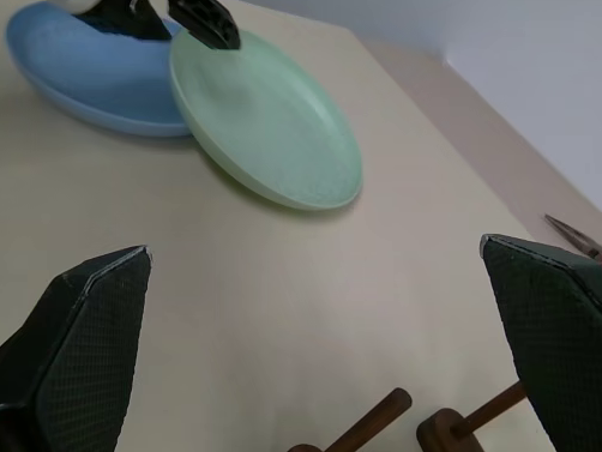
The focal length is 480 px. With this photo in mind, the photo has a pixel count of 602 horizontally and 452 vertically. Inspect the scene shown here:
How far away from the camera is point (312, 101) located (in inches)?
17.70

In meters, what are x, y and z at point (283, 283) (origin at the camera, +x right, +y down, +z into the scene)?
(-0.011, 0.037, 0.301)

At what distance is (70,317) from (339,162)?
37.2 centimetres

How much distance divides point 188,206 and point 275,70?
18.8 centimetres

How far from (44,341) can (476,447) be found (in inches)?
9.94

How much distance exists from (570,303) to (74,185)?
0.908ft

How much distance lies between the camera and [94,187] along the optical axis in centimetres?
28.7

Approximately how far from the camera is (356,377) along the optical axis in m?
0.272

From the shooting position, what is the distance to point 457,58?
30.65 inches

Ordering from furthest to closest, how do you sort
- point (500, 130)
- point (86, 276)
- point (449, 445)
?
1. point (500, 130)
2. point (449, 445)
3. point (86, 276)

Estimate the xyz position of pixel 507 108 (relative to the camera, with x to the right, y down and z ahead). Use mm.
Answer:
(304, -173, 715)

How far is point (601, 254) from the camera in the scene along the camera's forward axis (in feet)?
1.683

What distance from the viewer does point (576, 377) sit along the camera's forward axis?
73 millimetres

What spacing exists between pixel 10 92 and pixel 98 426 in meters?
0.316

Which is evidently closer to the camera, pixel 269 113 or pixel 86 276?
pixel 86 276

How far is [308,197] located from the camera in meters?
0.365

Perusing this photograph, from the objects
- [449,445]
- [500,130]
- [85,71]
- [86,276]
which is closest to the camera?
[86,276]

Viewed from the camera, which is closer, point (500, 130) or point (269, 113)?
point (269, 113)

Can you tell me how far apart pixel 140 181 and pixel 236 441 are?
6.89 inches

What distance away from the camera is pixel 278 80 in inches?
17.31

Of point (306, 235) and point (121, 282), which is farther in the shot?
point (306, 235)

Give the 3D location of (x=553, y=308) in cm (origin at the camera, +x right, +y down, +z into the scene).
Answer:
(4.1, 1.3, 7.8)

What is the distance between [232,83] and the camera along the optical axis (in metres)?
0.405
